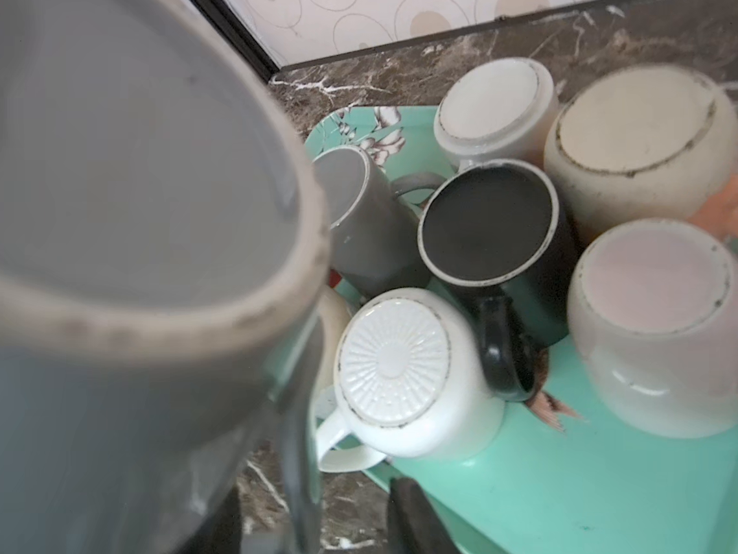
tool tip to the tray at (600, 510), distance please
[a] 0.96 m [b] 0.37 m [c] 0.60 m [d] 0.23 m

d

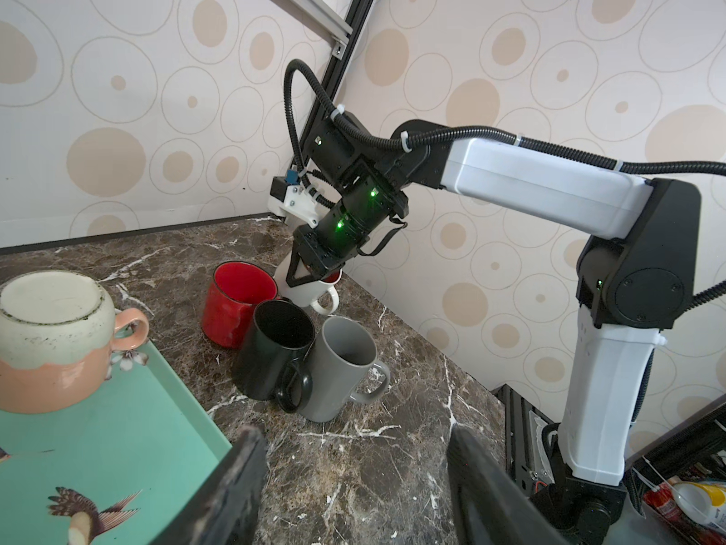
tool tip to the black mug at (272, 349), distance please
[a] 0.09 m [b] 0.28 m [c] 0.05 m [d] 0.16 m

b

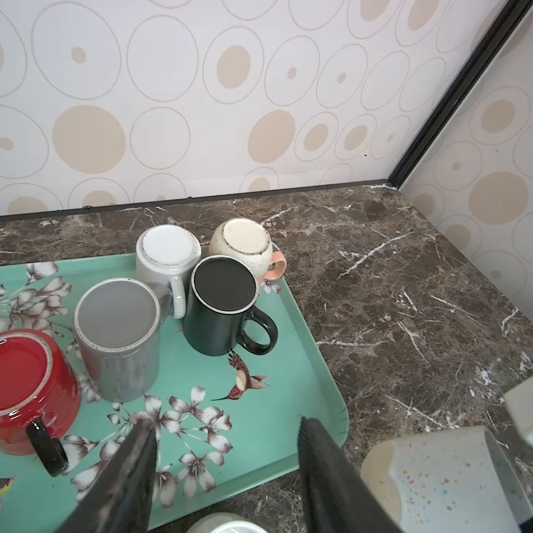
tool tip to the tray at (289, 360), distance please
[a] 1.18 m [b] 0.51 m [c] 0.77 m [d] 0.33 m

d

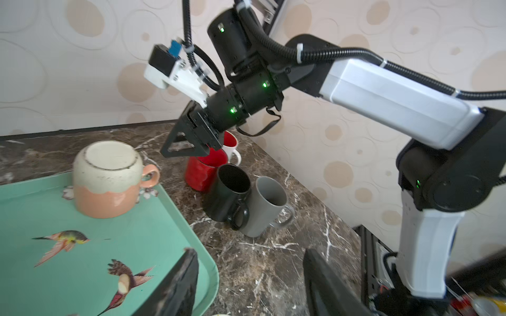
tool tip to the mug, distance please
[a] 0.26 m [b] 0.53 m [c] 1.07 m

a

